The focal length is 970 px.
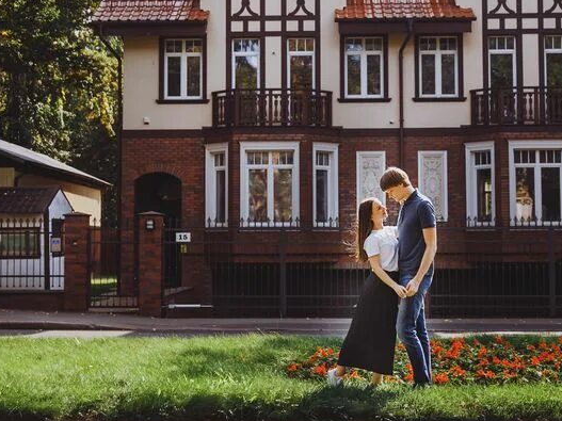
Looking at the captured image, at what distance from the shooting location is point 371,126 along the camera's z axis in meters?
26.1

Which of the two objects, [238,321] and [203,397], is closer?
[203,397]

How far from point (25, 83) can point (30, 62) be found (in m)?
3.23

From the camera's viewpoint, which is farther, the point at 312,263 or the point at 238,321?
the point at 312,263

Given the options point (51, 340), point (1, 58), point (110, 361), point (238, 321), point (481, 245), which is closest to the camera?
point (110, 361)

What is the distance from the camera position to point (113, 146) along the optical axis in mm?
48863

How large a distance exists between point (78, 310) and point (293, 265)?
21.7 feet

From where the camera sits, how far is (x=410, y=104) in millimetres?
26042

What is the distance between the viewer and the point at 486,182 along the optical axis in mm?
25533

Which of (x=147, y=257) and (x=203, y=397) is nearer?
(x=203, y=397)

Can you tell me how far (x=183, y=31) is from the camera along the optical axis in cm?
2576

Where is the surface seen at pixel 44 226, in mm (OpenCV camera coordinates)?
(-5344, 358, 22026)

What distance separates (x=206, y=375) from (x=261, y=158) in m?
16.1

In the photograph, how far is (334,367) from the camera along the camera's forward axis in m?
10.2

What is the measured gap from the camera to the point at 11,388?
8505 mm

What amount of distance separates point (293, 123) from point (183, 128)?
3081 millimetres

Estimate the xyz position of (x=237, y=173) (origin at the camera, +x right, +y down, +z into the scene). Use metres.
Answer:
(-1.13, -0.97, 25.13)

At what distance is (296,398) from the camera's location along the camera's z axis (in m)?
7.96

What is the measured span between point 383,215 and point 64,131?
1349 inches

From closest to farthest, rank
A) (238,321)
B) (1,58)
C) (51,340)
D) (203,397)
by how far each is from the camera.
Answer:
(203,397) → (51,340) → (238,321) → (1,58)

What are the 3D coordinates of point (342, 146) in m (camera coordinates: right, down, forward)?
(1.67, -1.72, 26.08)

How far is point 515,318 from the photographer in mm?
20735

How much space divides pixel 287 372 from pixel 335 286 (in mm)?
15978
